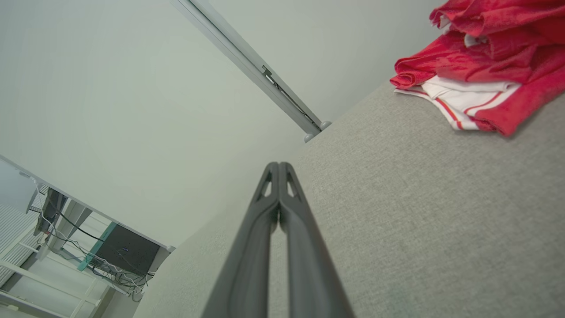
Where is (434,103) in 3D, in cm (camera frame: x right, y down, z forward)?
(17.2, -5.9, 23.9)

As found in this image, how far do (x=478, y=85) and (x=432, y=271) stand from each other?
17.7 centimetres

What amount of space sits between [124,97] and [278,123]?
50.2 cm

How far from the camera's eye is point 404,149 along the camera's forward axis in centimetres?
23.0

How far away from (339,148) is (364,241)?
0.514 feet

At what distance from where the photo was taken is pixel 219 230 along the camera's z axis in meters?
0.457

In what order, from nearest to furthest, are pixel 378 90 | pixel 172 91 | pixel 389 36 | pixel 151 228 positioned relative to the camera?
pixel 378 90 → pixel 389 36 → pixel 172 91 → pixel 151 228

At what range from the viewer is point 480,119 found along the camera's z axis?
0.173 meters

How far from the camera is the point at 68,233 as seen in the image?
4.103 ft

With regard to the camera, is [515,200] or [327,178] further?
[327,178]

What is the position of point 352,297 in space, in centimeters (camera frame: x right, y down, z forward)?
(5.8, 11.6, 17.3)

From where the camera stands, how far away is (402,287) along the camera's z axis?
15.4 centimetres

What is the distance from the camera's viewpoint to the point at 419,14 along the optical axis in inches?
20.65

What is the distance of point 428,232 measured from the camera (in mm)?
163

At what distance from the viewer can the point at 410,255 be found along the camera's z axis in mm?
163

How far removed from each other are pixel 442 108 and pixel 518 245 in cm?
15.0

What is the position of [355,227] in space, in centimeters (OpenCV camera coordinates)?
(7.3, 7.0, 21.1)

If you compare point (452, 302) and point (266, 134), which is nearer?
point (452, 302)

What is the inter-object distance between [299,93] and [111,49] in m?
0.556

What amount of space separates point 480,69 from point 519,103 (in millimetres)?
49

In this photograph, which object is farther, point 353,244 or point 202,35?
point 202,35

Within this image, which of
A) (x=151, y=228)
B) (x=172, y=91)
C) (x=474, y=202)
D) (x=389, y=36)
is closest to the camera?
(x=474, y=202)

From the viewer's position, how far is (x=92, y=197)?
947mm
